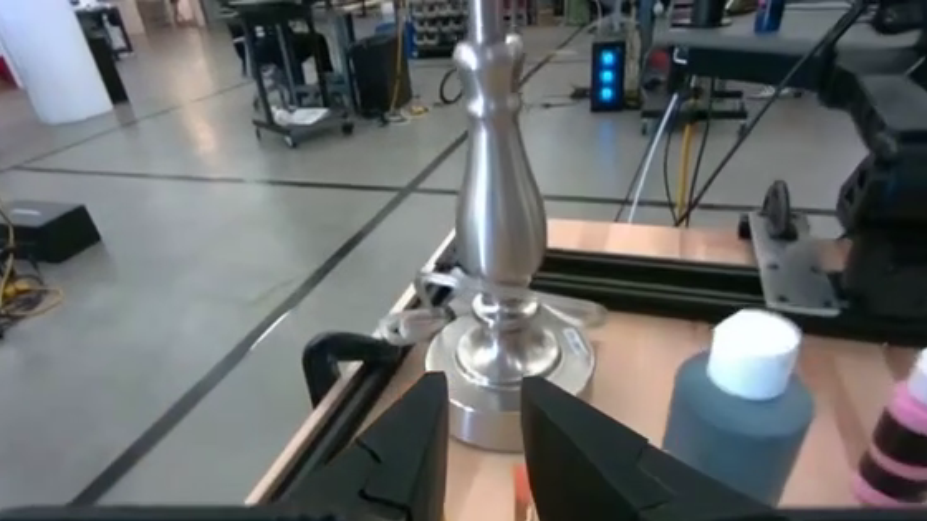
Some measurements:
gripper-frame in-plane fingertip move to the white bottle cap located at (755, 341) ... Right 0.105 m, down 0.023 m
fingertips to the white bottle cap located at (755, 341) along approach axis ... 0.079 m
